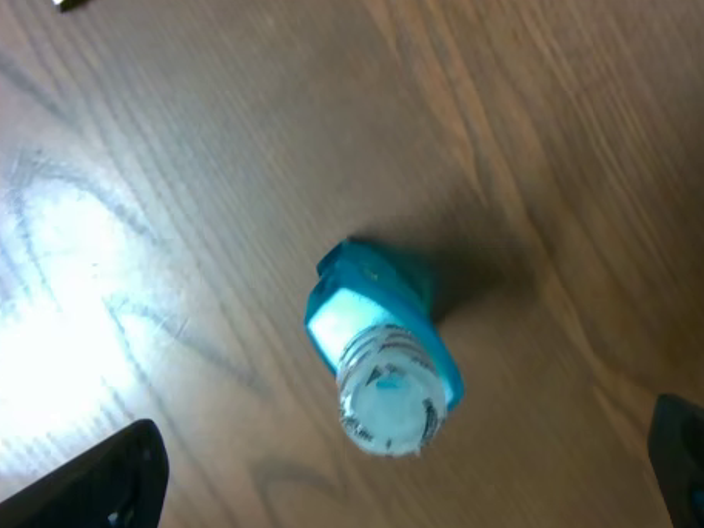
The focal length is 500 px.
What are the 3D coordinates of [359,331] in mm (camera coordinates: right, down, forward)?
(3, 24, 176)

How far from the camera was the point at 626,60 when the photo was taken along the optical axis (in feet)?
0.98

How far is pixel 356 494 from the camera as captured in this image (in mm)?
336

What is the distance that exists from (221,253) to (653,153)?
282 millimetres

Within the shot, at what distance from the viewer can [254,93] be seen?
30.3 centimetres

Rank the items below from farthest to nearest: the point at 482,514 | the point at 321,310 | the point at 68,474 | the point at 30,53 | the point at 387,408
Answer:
the point at 482,514 > the point at 30,53 > the point at 321,310 > the point at 387,408 > the point at 68,474

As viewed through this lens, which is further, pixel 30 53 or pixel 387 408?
pixel 30 53

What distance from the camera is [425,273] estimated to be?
0.32m

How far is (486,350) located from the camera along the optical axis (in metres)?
0.32

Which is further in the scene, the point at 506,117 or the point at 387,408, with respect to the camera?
the point at 506,117

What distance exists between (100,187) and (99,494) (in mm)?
267

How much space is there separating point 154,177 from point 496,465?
289 mm

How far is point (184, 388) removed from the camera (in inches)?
12.83

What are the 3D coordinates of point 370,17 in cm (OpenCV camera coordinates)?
(1.2, -14.6, 29.7)

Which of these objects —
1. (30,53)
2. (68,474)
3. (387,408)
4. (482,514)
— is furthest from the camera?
(482,514)

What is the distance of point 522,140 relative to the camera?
30.6 centimetres

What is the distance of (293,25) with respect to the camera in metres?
0.30

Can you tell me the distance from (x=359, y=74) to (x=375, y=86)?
12mm

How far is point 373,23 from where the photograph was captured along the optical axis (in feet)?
0.97

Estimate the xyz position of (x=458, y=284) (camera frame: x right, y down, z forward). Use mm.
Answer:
(69, 13, 318)

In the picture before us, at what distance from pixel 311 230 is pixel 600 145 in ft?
0.62

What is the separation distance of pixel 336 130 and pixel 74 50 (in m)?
0.16
